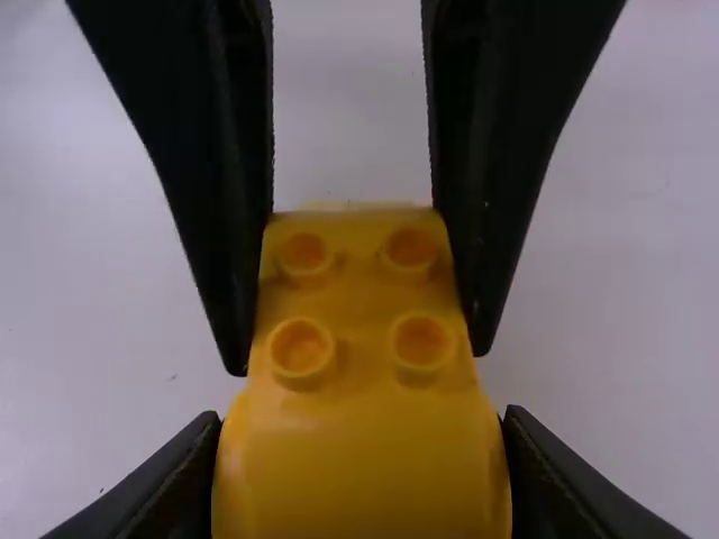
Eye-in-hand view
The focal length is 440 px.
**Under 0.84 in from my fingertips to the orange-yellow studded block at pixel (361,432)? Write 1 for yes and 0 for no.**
0

